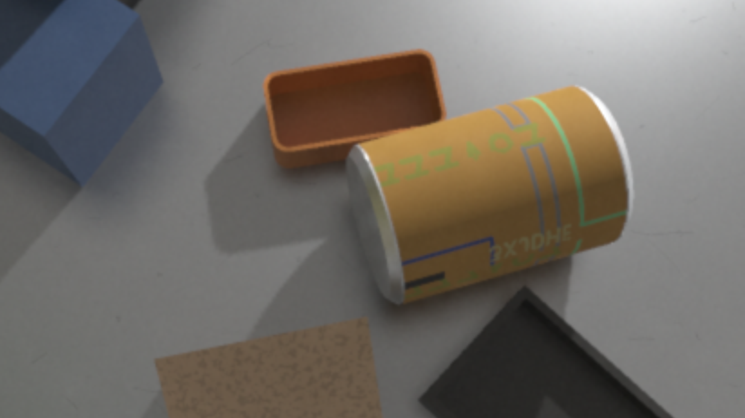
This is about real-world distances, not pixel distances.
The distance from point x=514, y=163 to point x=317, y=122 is 11.8 cm.
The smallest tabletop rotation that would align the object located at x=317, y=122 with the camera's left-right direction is 11 degrees.
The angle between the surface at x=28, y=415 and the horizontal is 0 degrees.
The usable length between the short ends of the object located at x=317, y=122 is 8.0 cm.
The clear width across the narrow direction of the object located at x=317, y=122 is 3.8 cm.
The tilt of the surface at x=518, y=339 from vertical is 90 degrees.
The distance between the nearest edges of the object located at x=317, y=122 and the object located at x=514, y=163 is 0.7 cm.
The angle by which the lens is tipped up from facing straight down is 18 degrees.
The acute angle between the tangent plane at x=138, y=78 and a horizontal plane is 90 degrees.
